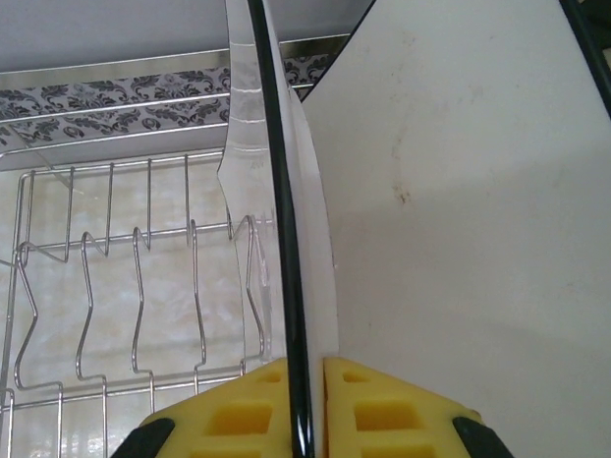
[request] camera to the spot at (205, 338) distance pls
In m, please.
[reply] around 0.291 m
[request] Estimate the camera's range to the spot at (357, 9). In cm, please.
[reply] around 21.8 cm
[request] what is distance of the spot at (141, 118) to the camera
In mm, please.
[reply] around 288 mm
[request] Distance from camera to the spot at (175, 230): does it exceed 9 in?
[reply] yes
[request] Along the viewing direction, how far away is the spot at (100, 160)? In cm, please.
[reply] around 32.6 cm
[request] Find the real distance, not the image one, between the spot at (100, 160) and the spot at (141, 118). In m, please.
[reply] around 0.068 m
